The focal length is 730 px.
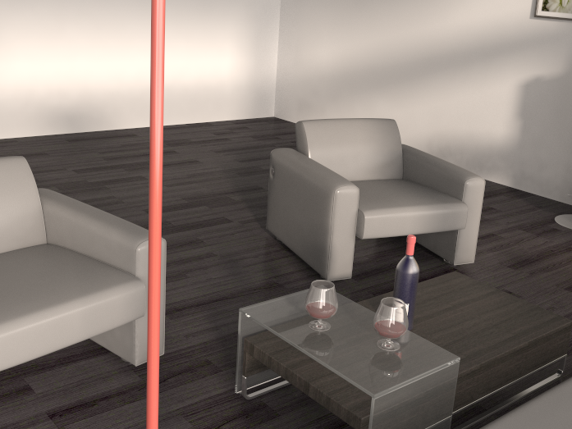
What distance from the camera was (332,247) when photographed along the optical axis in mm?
3649

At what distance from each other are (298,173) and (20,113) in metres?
3.46

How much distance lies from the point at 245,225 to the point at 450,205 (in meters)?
1.35

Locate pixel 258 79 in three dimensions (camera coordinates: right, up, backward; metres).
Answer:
(-0.29, 1.46, -7.84)

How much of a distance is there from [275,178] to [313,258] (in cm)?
62

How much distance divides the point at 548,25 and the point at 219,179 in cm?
273

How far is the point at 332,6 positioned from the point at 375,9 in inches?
23.2

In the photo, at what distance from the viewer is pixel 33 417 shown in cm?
253

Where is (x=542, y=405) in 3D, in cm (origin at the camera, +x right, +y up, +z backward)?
(70, -52, -199)

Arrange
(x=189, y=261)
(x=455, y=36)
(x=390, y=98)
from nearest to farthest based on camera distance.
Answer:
(x=189, y=261) → (x=455, y=36) → (x=390, y=98)

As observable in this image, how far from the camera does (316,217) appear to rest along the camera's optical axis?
3.73 meters

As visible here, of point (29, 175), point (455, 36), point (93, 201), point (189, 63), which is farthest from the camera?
point (189, 63)

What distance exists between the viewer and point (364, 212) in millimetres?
3620

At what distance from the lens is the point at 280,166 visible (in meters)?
4.11

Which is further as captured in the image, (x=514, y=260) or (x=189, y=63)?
(x=189, y=63)

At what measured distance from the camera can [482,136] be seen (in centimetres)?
597

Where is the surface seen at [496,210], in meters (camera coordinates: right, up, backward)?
(1.51, 0.03, -5.19)

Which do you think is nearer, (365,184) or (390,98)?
(365,184)

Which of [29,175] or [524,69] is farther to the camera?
[524,69]

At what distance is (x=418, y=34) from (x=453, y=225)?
3001mm

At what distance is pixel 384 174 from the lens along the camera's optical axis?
434cm

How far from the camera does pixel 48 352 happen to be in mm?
2402

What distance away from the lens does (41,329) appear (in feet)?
7.71
